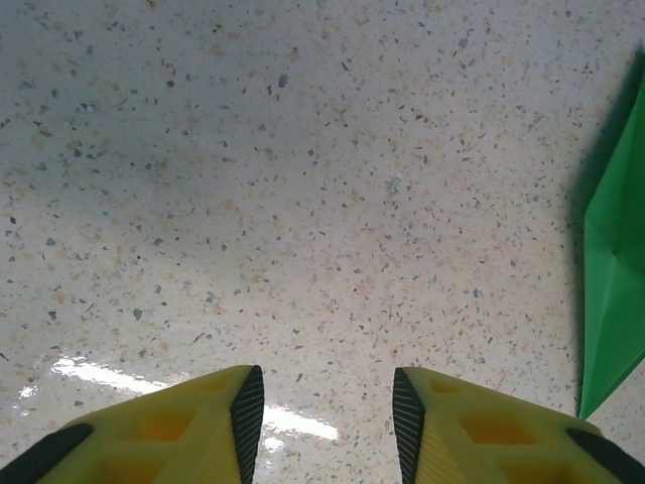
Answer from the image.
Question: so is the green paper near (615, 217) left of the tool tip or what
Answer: no

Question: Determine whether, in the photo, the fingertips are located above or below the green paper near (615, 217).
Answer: below

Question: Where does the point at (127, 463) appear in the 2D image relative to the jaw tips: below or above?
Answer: below

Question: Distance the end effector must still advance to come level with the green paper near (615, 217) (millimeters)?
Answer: 131 mm

